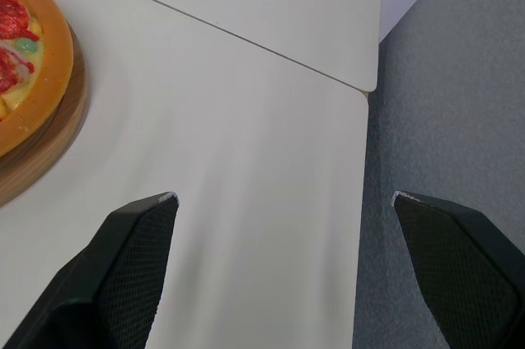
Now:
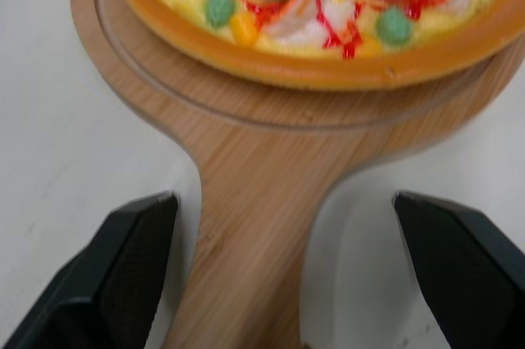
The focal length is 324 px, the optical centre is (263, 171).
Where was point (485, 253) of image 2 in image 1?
on the gripper
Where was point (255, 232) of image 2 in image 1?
out of view
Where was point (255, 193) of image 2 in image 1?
out of view
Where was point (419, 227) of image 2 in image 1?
on the gripper
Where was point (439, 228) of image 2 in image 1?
on the gripper
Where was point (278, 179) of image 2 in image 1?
out of view
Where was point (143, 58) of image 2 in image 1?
out of view
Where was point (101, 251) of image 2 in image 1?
on the gripper
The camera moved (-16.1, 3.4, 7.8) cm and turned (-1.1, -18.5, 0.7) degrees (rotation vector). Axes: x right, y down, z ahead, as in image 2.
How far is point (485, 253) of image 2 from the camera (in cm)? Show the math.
In image 1: it moves with the camera, so can't triangulate
Depth ≈ 6.3 cm
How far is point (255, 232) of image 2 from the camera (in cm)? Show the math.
In image 1: out of view, so can't triangulate
Depth ≈ 9.3 cm
